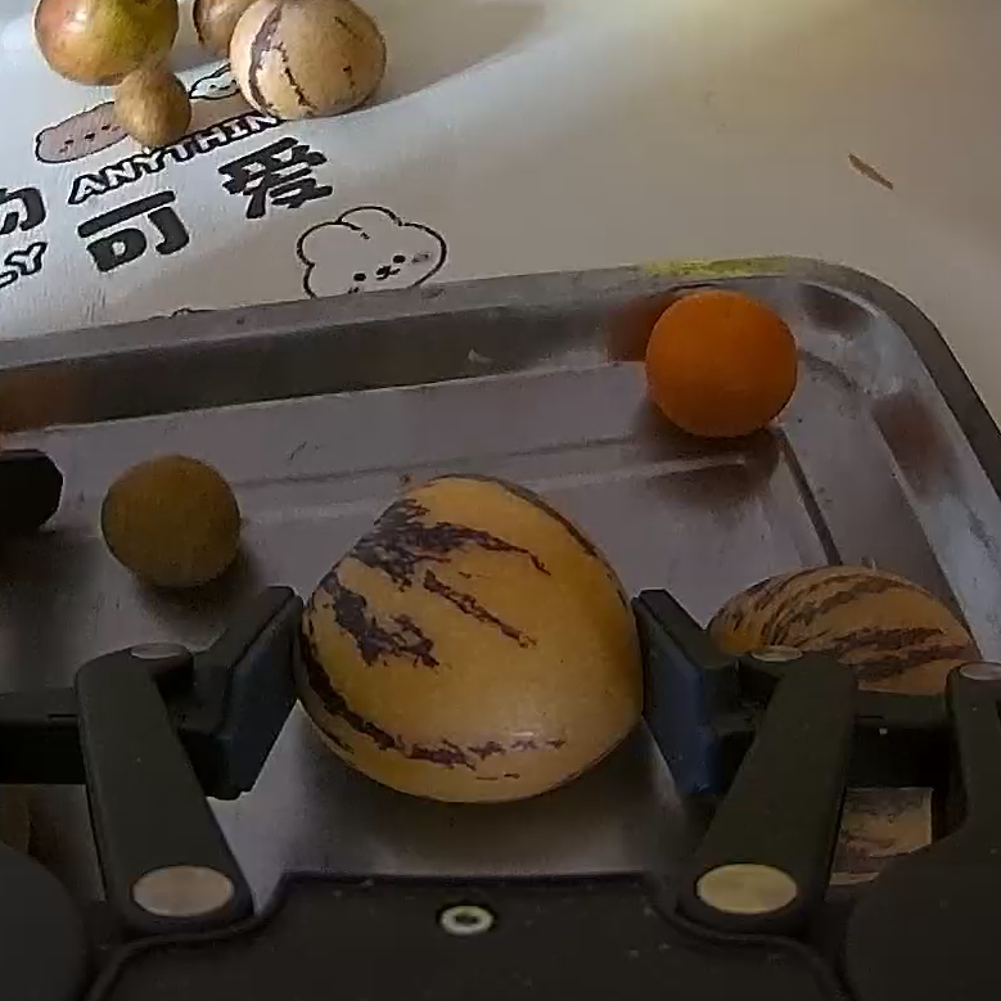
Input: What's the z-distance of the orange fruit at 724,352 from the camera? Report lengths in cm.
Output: About 20.1 cm.
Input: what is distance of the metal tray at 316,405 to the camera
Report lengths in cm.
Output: About 22.6 cm.
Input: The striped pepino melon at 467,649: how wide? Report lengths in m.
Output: About 0.044 m.
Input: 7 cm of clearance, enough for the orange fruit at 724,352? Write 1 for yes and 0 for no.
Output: 1
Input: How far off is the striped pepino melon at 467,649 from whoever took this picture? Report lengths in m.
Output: About 0.117 m.
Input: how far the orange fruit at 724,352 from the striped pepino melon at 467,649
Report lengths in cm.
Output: About 10.8 cm.
